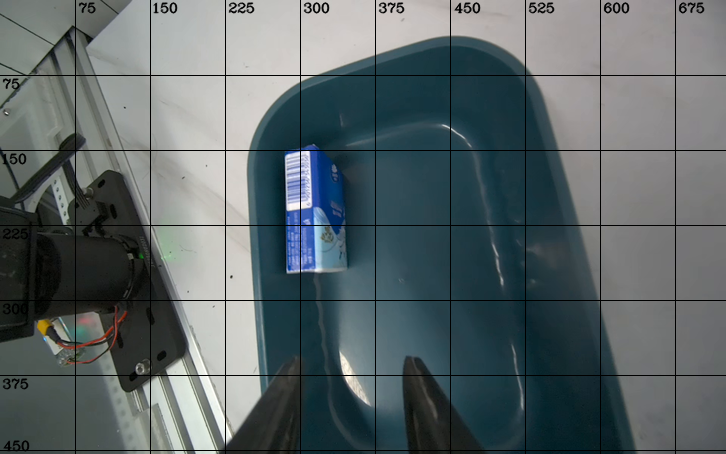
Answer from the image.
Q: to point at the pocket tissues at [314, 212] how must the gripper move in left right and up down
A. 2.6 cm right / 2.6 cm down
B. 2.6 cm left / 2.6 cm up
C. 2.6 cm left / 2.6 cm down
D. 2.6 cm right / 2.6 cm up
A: B. 2.6 cm left / 2.6 cm up
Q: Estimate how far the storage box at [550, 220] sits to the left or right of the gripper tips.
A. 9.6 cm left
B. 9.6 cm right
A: B. 9.6 cm right
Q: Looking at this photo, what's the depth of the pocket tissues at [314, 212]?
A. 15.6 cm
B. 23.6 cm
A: A. 15.6 cm
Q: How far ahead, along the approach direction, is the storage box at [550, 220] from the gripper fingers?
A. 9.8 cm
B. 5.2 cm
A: B. 5.2 cm
